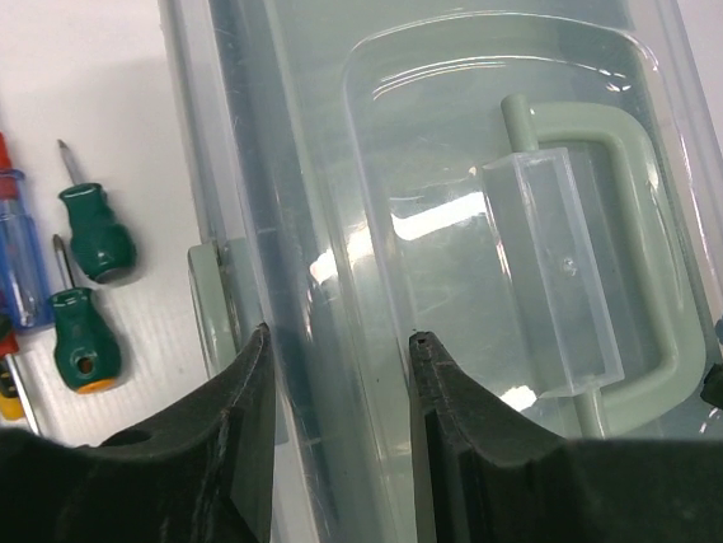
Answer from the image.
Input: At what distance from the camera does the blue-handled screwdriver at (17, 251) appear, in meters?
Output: About 0.290 m
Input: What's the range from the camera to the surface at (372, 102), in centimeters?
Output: About 19.2 cm
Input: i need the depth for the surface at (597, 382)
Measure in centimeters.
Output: About 16.8 cm
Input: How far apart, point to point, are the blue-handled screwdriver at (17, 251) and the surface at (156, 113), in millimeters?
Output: About 123 mm
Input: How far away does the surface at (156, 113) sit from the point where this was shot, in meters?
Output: About 0.339 m
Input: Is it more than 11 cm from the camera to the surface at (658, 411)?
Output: Yes
